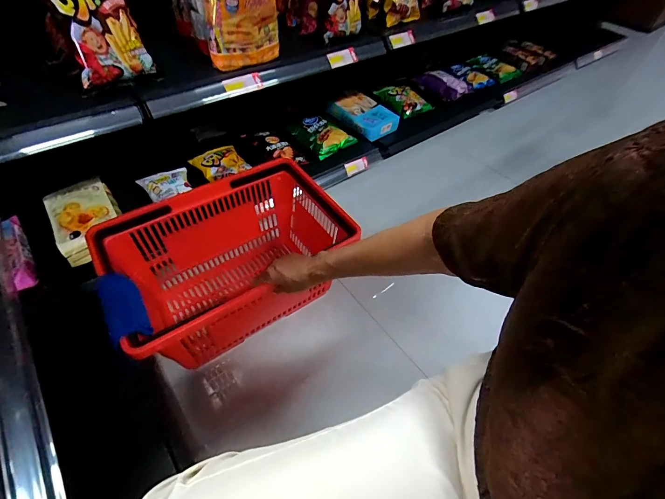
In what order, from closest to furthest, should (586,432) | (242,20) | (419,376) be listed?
1. (586,432)
2. (242,20)
3. (419,376)

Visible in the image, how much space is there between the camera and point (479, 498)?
1.063 ft

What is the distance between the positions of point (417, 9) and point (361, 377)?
3.367 feet

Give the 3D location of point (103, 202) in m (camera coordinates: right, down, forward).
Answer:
(-0.578, -0.118, 0.851)

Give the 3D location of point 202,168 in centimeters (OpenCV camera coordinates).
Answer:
(-38.7, -24.2, 100.3)

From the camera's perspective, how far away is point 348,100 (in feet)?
3.88

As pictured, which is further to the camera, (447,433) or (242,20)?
(242,20)

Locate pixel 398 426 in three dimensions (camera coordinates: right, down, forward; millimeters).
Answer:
(70, 190, 362)

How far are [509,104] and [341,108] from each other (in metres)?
0.78

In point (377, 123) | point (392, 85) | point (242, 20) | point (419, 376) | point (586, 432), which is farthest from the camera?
point (392, 85)

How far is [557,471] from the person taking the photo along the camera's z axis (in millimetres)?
248

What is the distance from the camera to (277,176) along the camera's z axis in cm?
85.3

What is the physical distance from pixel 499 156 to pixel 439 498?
1632mm

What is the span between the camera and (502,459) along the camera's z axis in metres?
0.27

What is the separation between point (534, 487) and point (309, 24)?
100.6 cm

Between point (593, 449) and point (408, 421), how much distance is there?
0.18 meters

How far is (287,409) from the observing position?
0.81 metres

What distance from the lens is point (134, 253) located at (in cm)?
75.6

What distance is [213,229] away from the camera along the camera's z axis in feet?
2.81

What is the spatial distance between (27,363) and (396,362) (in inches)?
27.59

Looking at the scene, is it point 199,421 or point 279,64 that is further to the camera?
point 279,64

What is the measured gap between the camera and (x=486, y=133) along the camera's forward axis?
1.50 m

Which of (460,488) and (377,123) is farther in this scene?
(377,123)
